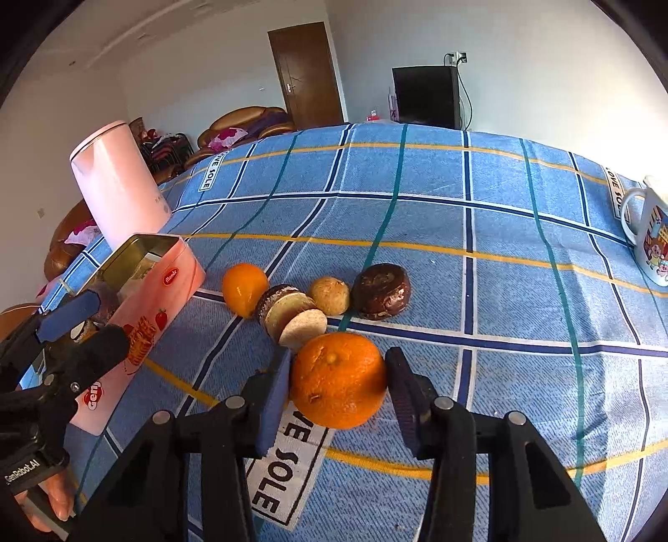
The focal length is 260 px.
Measured across, the orange at 337,373 comes to 4.1 cm.
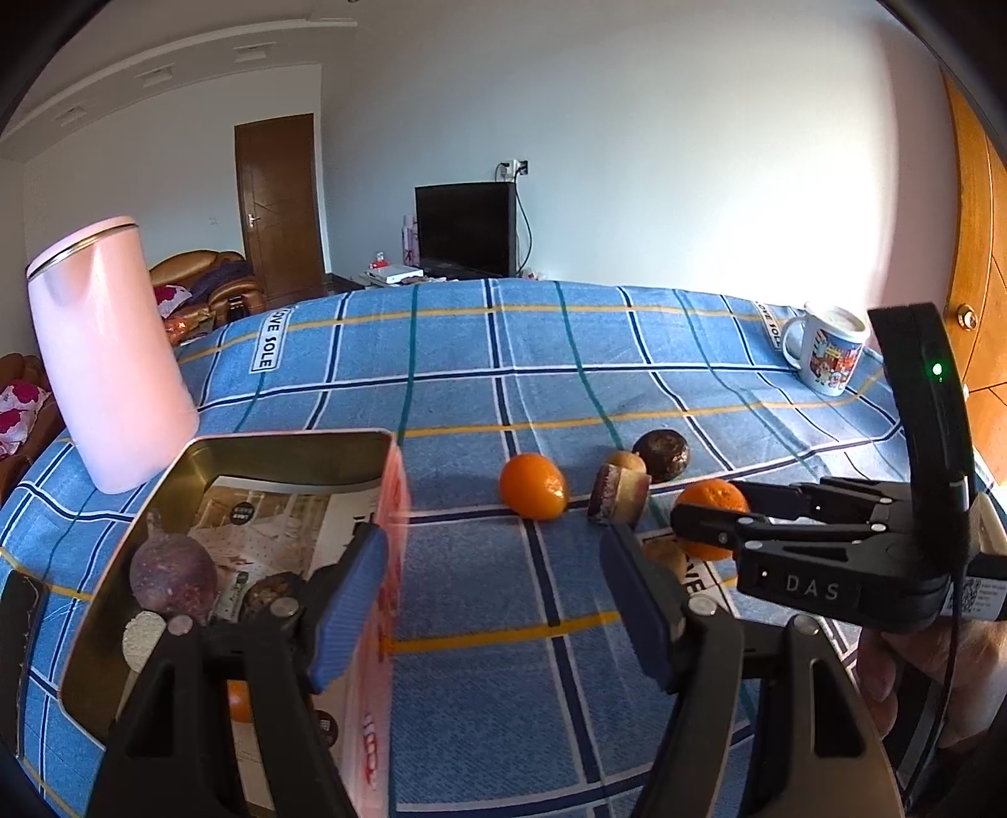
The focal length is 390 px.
Measured across, the small smooth orange fruit at 533,487 comes to 3.7 cm.
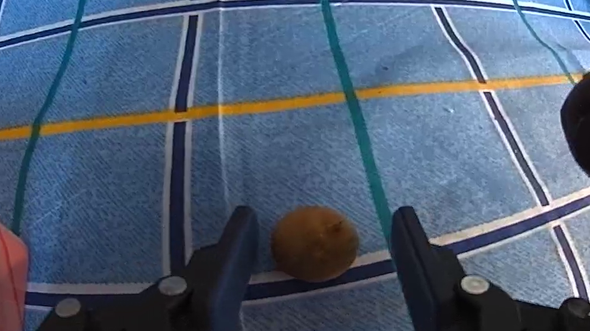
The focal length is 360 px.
Measured across, the small round brown fruit at 315,244 comes to 2.8 cm.
